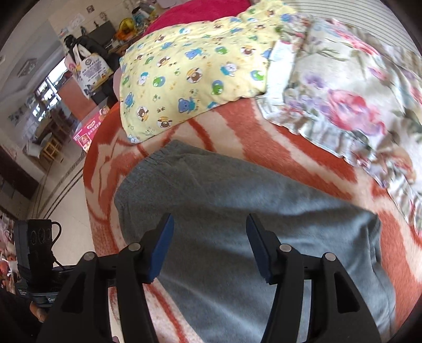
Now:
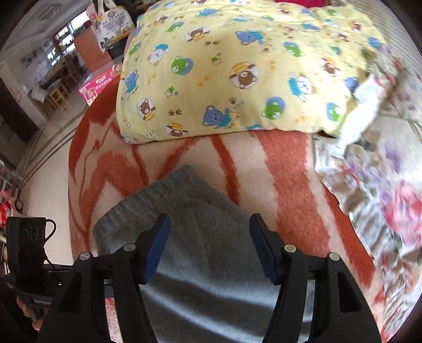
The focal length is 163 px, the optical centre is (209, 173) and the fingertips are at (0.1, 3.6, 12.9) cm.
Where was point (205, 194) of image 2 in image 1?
[190, 150]
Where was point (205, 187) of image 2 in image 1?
[189, 147]
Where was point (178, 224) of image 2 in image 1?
[174, 167]
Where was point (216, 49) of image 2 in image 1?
[176, 66]
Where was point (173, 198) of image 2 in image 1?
[169, 157]
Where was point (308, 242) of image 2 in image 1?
[272, 158]
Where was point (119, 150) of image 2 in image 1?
[127, 150]
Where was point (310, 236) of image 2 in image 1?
[272, 155]
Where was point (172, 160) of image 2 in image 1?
[165, 142]
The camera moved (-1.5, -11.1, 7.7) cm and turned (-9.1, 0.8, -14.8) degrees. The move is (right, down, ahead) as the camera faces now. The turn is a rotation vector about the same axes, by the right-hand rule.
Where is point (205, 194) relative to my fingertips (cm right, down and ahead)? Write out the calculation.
In image 1: (190, 150)
Lens distortion: small
Corrected for the turn = (190, 150) rotated by (9.1, -0.8, 14.8) degrees = (197, 118)
Parallax in y = 118 - 194 = -76 px
Pixels from centre = 118 - 173 = -55 px
Depth = (focal length * move down - pixels from centre * move ahead) / parallax = (163 * (-11.1) - (-55) * 7.7) / (-76) = (-1809.3 - (-423.5)) / (-76) = -1385.8 / (-76) = 18.2 cm
Right of the camera = (x - centre x) * depth / focal length = (205 - 209) * 18.2 / 163 = -0.4 cm
Down from the camera = (y - centre y) * depth / focal length = (194 - 173) * 18.2 / 163 = 2.3 cm
Offset = (right, down, depth) - fingertips = (-0.4, 2.3, 18.2) - (0.1, 3.6, 12.9) = (-0.5, -1.3, 5.3) cm
Between the fingers? no
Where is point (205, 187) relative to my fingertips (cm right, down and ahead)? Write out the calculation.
In image 1: (189, 147)
Lens distortion: small
Corrected for the turn = (189, 147) rotated by (9.1, -0.8, 14.8) degrees = (197, 115)
Parallax in y = 115 - 187 = -72 px
Pixels from centre = 115 - 173 = -58 px
Depth = (focal length * move down - pixels from centre * move ahead) / parallax = (163 * (-11.1) - (-58) * 7.7) / (-72) = (-1809.3 - (-446.6)) / (-72) = -1362.7 / (-72) = 18.9 cm
Right of the camera = (x - centre x) * depth / focal length = (205 - 209) * 18.9 / 163 = -0.5 cm
Down from the camera = (y - centre y) * depth / focal length = (187 - 173) * 18.9 / 163 = 1.6 cm
Offset = (right, down, depth) - fingertips = (-0.5, 1.6, 18.9) - (0.1, 3.6, 12.9) = (-0.6, -2.0, 6.0) cm
Between the fingers? no
